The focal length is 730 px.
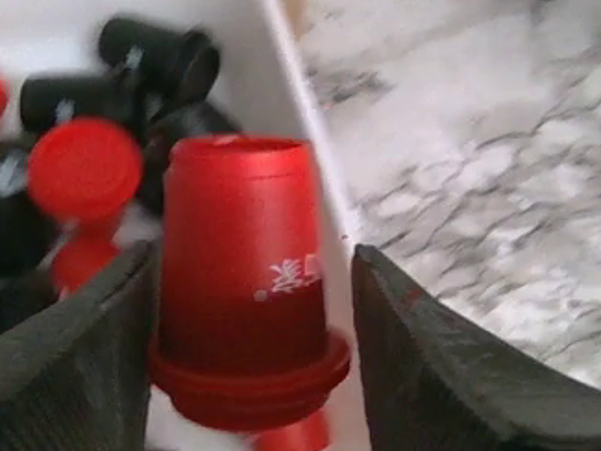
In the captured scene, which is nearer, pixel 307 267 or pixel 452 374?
pixel 452 374

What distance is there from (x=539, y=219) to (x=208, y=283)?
225mm

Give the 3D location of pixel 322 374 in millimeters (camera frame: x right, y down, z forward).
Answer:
(4, 25, 124)

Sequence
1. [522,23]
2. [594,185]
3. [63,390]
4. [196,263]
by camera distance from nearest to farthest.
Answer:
1. [63,390]
2. [196,263]
3. [594,185]
4. [522,23]

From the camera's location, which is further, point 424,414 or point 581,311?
point 581,311

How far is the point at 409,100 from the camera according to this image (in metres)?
0.329

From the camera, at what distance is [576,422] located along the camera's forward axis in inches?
2.54

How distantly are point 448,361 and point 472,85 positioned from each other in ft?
0.898

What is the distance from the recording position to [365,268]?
0.132 m

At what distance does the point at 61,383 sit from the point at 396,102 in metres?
0.266

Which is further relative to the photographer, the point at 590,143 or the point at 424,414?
the point at 590,143

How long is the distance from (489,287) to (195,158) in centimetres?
19.8

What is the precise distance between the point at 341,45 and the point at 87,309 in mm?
256

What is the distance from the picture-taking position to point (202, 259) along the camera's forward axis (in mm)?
123

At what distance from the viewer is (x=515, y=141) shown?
0.331 meters

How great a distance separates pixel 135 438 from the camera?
0.121 m

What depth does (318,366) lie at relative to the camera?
0.411ft

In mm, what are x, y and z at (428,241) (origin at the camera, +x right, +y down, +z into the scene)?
(51, 6, 299)

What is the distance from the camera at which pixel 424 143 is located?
12.59 inches

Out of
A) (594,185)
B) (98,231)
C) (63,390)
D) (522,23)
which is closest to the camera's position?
(63,390)

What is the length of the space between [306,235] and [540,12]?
298mm

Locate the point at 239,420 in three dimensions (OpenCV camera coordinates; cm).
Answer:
(-1.0, 3.2, 12.0)

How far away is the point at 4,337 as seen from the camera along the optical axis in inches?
3.72
